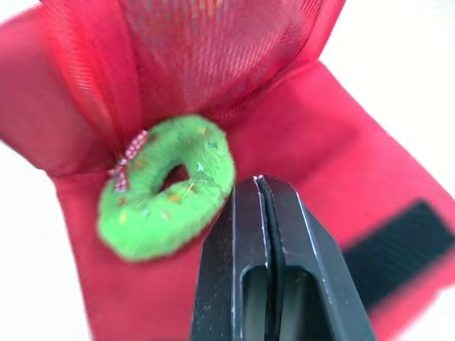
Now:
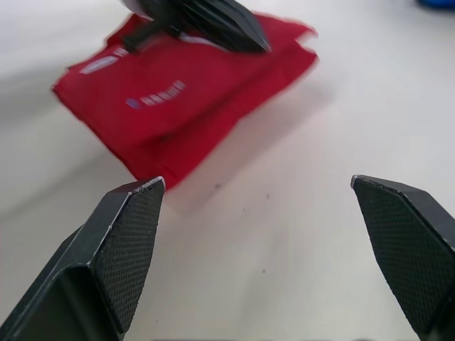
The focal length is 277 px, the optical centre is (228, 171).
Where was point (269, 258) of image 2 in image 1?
out of view
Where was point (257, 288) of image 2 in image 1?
out of view
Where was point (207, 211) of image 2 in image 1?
out of view
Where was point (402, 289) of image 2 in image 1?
on the gripper
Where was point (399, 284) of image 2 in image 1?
on the gripper
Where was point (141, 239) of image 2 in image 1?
on the gripper
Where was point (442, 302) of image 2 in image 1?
on the gripper
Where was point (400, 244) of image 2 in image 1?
on the gripper
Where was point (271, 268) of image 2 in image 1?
out of view
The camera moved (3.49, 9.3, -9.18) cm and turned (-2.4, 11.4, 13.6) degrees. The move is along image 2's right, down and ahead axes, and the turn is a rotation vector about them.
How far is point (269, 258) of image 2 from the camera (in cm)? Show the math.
Same point in image 1: out of view, so can't triangulate
Depth by eye ≈ 17.0 cm
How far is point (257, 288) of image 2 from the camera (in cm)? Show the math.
Same point in image 1: out of view, so can't triangulate
Depth by eye ≈ 15.9 cm
